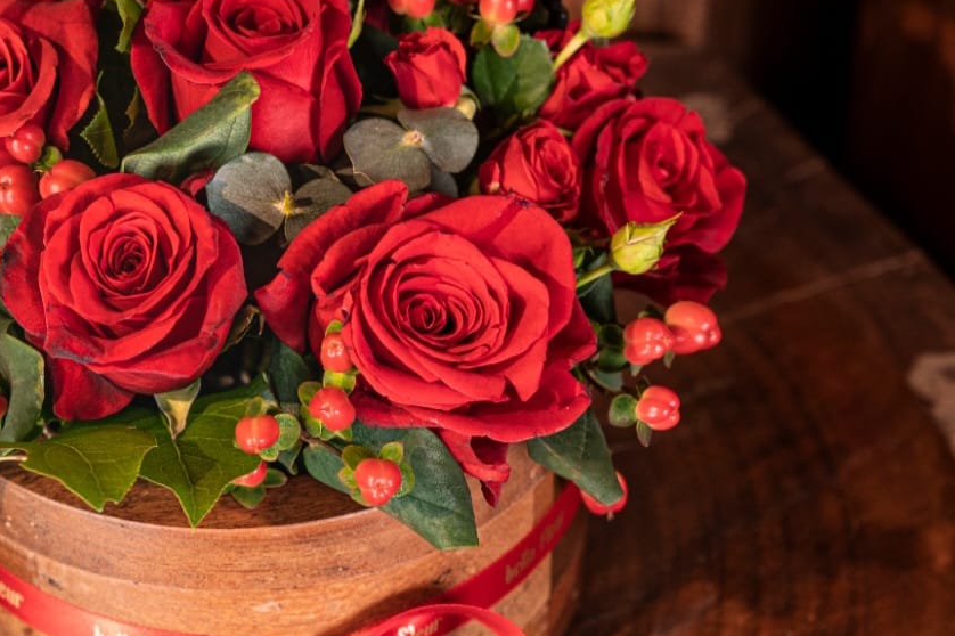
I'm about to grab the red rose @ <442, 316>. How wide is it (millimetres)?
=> 96 millimetres.
